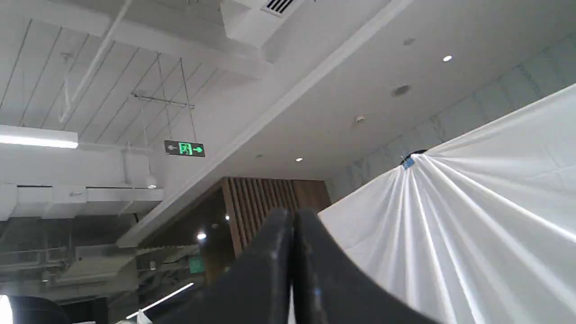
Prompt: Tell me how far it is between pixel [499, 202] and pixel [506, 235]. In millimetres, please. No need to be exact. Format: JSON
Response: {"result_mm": 96}

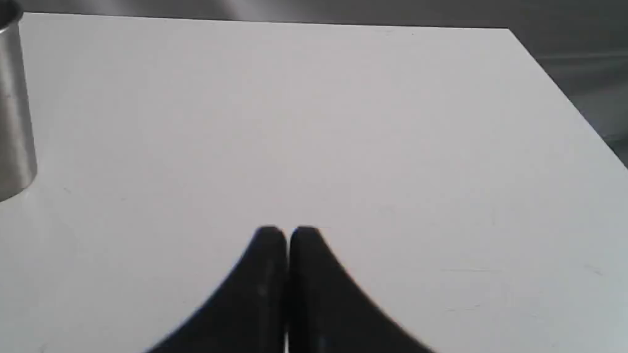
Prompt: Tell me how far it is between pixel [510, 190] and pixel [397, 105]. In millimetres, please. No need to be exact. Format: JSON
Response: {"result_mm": 140}

